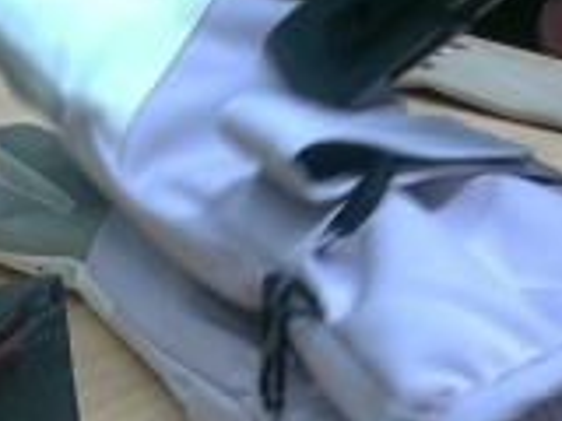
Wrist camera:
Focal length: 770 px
nearer the camera? the point at <110, 391> or the point at <279, 128>
Options: the point at <110, 391> | the point at <279, 128>
the point at <279, 128>
Please report the distance between the lens and the point at <233, 12>.
Options: 4.4 centimetres | 9.2 centimetres | 2.1 centimetres | 19.3 centimetres
19.3 centimetres
Quick one: depth of the point at <338, 401>?
Options: 23.8 centimetres | 7.8 centimetres | 13.6 centimetres
13.6 centimetres
